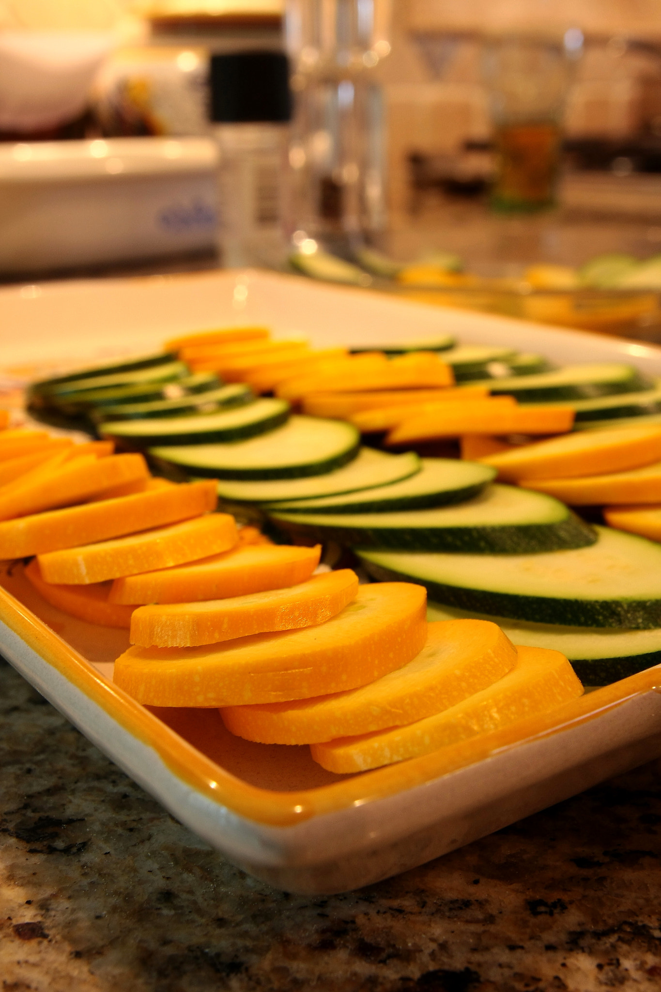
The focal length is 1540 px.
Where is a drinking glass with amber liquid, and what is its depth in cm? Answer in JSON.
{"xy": [528, 114], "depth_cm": 119.1}
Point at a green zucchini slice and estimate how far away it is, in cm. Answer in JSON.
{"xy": [454, 527], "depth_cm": 38.3}
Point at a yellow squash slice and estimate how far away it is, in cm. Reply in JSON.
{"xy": [286, 657], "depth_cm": 30.6}
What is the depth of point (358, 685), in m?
0.311
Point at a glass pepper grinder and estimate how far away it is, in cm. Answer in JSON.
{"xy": [252, 155], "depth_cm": 81.9}
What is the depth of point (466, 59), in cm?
158.6
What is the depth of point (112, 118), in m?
0.968
